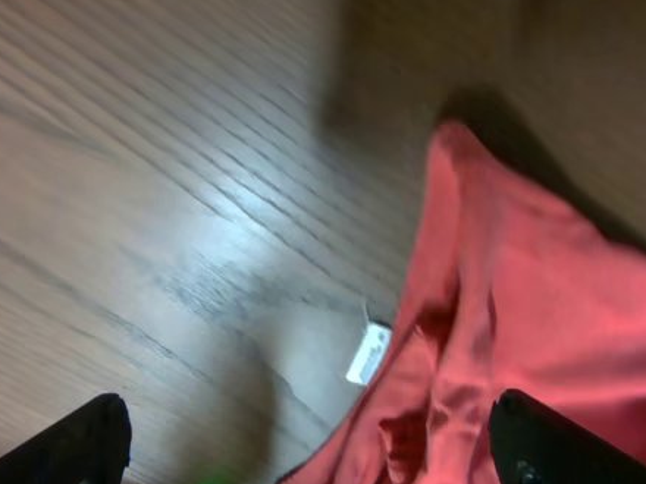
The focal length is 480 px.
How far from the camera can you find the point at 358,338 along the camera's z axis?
8.17 inches

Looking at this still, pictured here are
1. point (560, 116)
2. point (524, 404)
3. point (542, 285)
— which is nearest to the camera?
point (524, 404)

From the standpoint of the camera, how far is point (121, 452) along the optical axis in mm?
90

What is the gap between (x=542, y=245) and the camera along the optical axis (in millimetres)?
186

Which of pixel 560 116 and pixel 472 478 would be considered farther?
pixel 472 478

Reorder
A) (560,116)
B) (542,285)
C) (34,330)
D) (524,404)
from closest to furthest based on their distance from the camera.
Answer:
(524,404)
(560,116)
(542,285)
(34,330)

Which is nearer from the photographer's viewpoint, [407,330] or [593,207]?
[593,207]

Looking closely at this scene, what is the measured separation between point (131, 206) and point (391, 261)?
0.354ft

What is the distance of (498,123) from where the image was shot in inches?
6.72

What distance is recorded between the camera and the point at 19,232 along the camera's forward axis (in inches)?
7.89

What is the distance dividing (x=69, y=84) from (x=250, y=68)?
0.069m

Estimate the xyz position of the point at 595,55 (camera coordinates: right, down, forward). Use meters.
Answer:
(0.090, -0.062, 0.160)

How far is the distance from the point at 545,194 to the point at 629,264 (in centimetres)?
4.6

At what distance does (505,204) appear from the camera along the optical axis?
180mm

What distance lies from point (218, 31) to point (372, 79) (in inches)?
2.22

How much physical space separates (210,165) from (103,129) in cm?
4.3

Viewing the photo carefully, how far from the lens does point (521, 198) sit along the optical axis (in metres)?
0.178

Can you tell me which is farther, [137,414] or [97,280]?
[137,414]

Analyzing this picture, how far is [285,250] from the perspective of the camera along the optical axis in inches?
7.66

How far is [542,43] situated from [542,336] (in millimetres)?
115

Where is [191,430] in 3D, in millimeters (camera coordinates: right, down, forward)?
(-66, 94, 234)

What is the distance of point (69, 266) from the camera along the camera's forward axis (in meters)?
0.205

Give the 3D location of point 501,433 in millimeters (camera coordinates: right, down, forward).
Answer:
(34, 37, 92)
